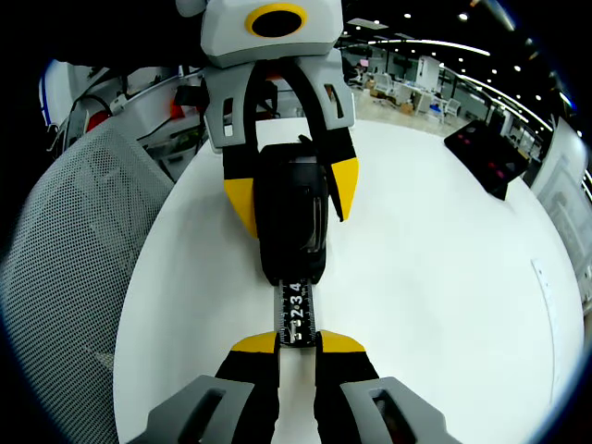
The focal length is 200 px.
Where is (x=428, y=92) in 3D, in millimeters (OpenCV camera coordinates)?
(2650, -2891, 2486)

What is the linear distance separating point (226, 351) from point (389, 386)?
110 mm

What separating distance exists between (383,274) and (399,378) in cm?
8.9

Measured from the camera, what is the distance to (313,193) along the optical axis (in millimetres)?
111

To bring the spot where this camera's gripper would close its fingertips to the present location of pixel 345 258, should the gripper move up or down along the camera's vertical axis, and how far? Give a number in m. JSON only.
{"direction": "up", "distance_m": 0.041}

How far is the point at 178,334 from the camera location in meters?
0.118

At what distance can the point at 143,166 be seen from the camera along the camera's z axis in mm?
212

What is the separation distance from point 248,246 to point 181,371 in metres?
0.123

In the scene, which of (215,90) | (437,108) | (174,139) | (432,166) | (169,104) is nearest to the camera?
(215,90)

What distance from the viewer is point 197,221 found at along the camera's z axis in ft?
0.635

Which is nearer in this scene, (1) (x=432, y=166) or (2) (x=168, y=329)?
(2) (x=168, y=329)

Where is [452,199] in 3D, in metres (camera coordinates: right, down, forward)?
(0.233, -0.053, 0.223)

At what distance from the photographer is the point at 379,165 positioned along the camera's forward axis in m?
0.263

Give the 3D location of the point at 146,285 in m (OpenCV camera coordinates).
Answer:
(-0.144, 0.048, 0.142)

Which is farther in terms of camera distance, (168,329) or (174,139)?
(174,139)

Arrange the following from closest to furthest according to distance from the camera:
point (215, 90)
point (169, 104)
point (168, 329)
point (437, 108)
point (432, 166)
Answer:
point (215, 90) → point (168, 329) → point (432, 166) → point (169, 104) → point (437, 108)

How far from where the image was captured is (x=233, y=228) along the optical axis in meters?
0.187

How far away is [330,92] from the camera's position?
0.109 meters

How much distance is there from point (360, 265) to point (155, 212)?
275 mm

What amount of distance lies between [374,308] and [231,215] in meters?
0.164

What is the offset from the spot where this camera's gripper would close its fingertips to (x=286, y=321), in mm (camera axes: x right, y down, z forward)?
(-11, -6, -9)

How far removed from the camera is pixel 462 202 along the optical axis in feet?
0.728

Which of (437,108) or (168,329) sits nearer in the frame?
(168,329)

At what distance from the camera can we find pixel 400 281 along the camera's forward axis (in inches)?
5.82

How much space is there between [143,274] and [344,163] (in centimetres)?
20.8

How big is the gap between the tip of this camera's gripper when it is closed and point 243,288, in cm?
5.5

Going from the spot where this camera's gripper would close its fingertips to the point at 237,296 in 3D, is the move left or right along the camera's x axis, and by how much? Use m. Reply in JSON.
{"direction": "left", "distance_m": 0.051}
